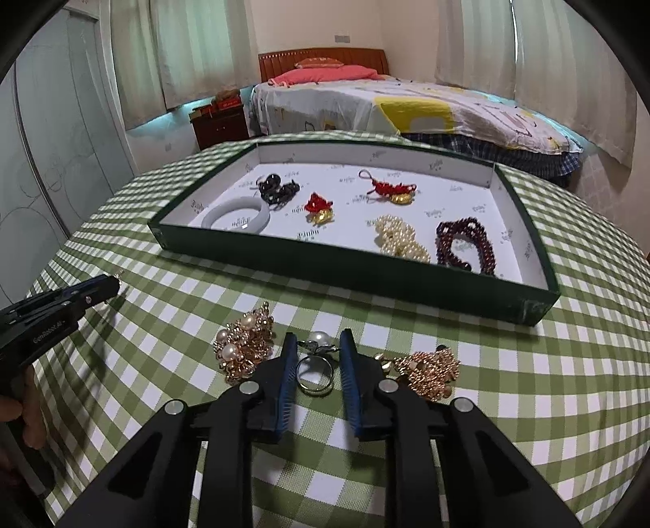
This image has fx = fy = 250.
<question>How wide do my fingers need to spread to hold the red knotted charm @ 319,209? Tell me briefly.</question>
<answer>Probably around 26 mm.</answer>
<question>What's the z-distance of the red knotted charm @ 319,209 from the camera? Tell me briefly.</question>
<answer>It's 214 mm away.</answer>
